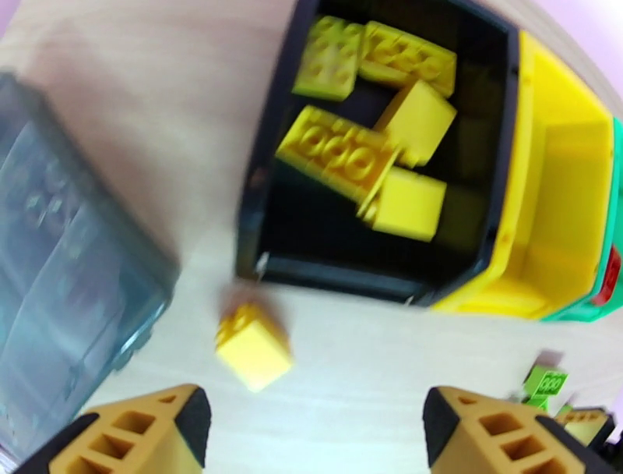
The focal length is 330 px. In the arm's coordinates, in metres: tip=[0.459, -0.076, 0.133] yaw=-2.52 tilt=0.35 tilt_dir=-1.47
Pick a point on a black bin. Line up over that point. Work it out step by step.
Black bin: pixel (335, 274)
Spot straight below the gripper: (282, 285)
Offset right in the picture ≈ 0.024 m
Offset up in the picture ≈ 0.018 m
Picture right, in the arm's axes = (cos(yaw), sin(yaw)) = (cos(-2.52), sin(-2.52)) = (-0.813, -0.582)
Picture up, in the arm's axes = (-sin(yaw), cos(yaw)) = (0.582, -0.813)
Move = offset right × picture right + offset up × picture up = 0.024 × (-0.813, -0.582) + 0.018 × (0.582, -0.813) = (-0.009, -0.029) m
New position = tip + move = (0.459, -0.076) + (-0.009, -0.029) = (0.450, -0.105) m
Distance to move = √((-0.009)² + (-0.029)²) = 0.030 m
Lined up to begin with (within 0.02 m)? 0.030 ≥ 0.02, so no
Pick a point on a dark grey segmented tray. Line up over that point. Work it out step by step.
Dark grey segmented tray: pixel (70, 257)
Spot straight below the gripper: (282, 285)
Offset right in the picture ≈ -0.115 m
Offset up in the picture ≈ 0.034 m
Picture right, in the arm's axes = (cos(yaw), sin(yaw)) = (cos(-2.52), sin(-2.52)) = (-0.813, -0.582)
Picture up, in the arm's axes = (-sin(yaw), cos(yaw)) = (0.582, -0.813)
Move = offset right × picture right + offset up × picture up = -0.115 × (-0.813, -0.582) + 0.034 × (0.582, -0.813) = (0.113, 0.039) m
New position = tip + move = (0.459, -0.076) + (0.113, 0.039) = (0.572, -0.037) m
Distance to move = √(0.113² + 0.039²) = 0.120 m
Lined up to begin with (within 0.02 m)? 0.120 ≥ 0.02, so no
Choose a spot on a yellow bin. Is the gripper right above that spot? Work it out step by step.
Yellow bin: pixel (561, 195)
Spot straight below the gripper: (282, 285)
Offset right in the picture ≈ 0.218 m
Offset up in the picture ≈ 0.066 m
Picture right, in the arm's axes = (cos(yaw), sin(yaw)) = (cos(-2.52), sin(-2.52)) = (-0.813, -0.582)
Picture up, in the arm's axes = (-sin(yaw), cos(yaw)) = (0.582, -0.813)
Move = offset right × picture right + offset up × picture up = 0.218 × (-0.813, -0.582) + 0.066 × (0.582, -0.813) = (-0.139, -0.181) m
New position = tip + move = (0.459, -0.076) + (-0.139, -0.181) = (0.320, -0.257) m
Distance to move = √((-0.139)² + (-0.181)²) = 0.228 m
Lined up (within 0.02 m)? 0.228 ≥ 0.02, so no
